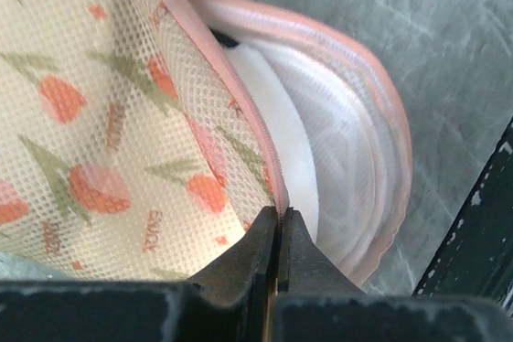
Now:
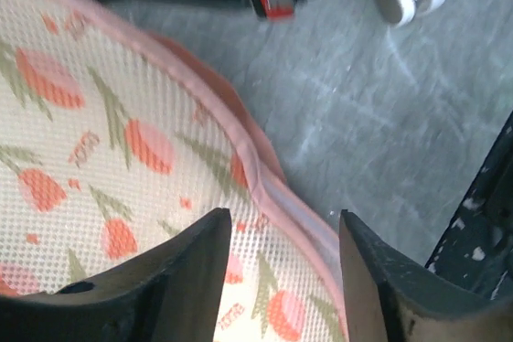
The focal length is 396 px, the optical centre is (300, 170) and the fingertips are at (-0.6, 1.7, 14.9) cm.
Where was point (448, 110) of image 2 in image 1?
[494, 19]
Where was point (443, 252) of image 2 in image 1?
[490, 180]
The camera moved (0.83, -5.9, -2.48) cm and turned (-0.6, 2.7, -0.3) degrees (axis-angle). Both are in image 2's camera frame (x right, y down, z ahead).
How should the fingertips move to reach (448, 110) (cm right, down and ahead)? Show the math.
Match in image 1: (494, 19)
Lens distortion: small
Corrected for the turn = (494, 19) rotated by (0.6, -2.7, 0.3) degrees = (473, 19)
Parallax in y = 19 - 110 = -91 px
Pixels from centre = 19 - 170 = -151 px
Depth = (focal length × move down - pixels from centre × move ahead) / parallax = (396 × (-5.9) - (-151) × (-2.48)) / (-91) = (-2336.4 - 374.48) / (-91) = -2710.88 / (-91) = 29.8 cm
Right of the camera = (x - centre x) × depth / focal length = (448 - 300) × 29.8 / 396 = 11.1 cm
Down from the camera = (y - centre y) × depth / focal length = (110 - 170) × 29.8 / 396 = -4.5 cm
From the fingertips = (right, down, depth) - fingertips = (11.1, -4.5, 29.8) - (-0.6, 1.7, 14.9) = (11.7, -6.2, 14.9) cm
If I closed now, would that point be between the fingertips? no
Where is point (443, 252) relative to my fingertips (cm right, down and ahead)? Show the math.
Match in image 1: (490, 180)
Lens distortion: small
Corrected for the turn = (490, 180) rotated by (0.6, -2.7, 0.3) degrees = (467, 177)
Parallax in y = 177 - 252 = -75 px
Pixels from centre = 177 - 170 = 7 px
Depth = (focal length × move down - pixels from centre × move ahead) / parallax = (396 × (-5.9) - 7 × (-2.48)) / (-75) = (-2336.4 - (-17.36)) / (-75) = -2319.04 / (-75) = 30.9 cm
Right of the camera = (x - centre x) × depth / focal length = (443 - 300) × 30.9 / 396 = 11.2 cm
Down from the camera = (y - centre y) × depth / focal length = (252 - 170) × 30.9 / 396 = 6.4 cm
From the fingertips = (right, down, depth) - fingertips = (11.2, 6.4, 30.9) - (-0.6, 1.7, 14.9) = (11.8, 4.7, 16.0) cm
If I closed now, would that point be between the fingertips? no
